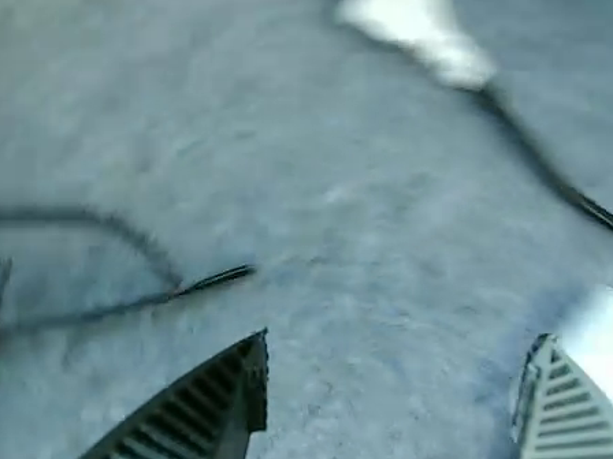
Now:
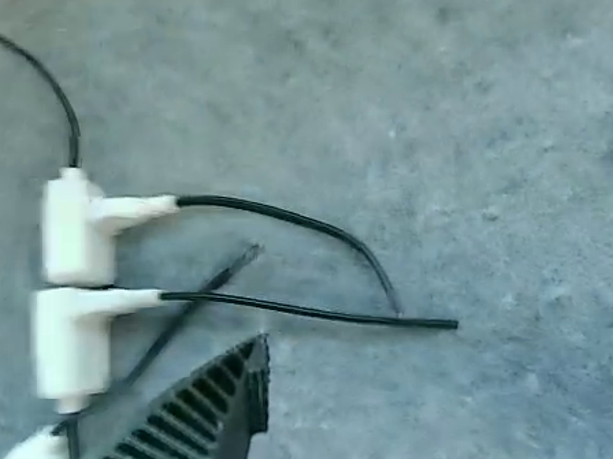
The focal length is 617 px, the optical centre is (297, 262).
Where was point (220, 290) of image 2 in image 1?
[0, 318]
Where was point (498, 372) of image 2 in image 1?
[315, 301]
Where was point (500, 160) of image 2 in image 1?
[228, 61]
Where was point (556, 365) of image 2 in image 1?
[366, 271]
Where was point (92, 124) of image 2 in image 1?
out of view
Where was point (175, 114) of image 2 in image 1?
out of view
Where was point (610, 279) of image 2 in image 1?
[387, 158]
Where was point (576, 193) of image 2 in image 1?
[321, 71]
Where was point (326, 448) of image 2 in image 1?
hidden
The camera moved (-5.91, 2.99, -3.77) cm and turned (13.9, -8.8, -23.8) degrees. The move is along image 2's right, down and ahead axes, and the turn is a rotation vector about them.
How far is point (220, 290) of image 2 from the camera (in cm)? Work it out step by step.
Match in image 1: (0, 318)
Lens distortion: small
Without the rotation = (0, 318) rotated by (-13.9, 8.8, 23.8) degrees = (74, 358)
Parallax in x = 74 − 220 = -146 px
Pixels from centre = 74 − 297 = -223 px
Depth = (focal length × move right − pixels from centre × move ahead) ÷ parallax = (617 × (-5.91) − (-223) × (-3.77)) ÷ (-146) = (-3646.47 − 840.71) ÷ (-146) = -4487.18 ÷ (-146) = 30.7 cm
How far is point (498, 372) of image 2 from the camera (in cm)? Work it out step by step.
Match in image 1: (315, 301)
Lens distortion: small
Without the rotation = (315, 301) rotated by (-13.9, 8.8, 23.8) degrees = (361, 479)
Parallax in x = 361 − 498 = -137 px
Pixels from centre = 361 − 297 = 64 px
Depth = (focal length × move right − pixels from centre × move ahead) ÷ parallax = (617 × (-5.91) − 64 × (-3.77)) ÷ (-137) = (-3646.47 − (-241.28)) ÷ (-137) = -3405.19 ÷ (-137) = 24.9 cm
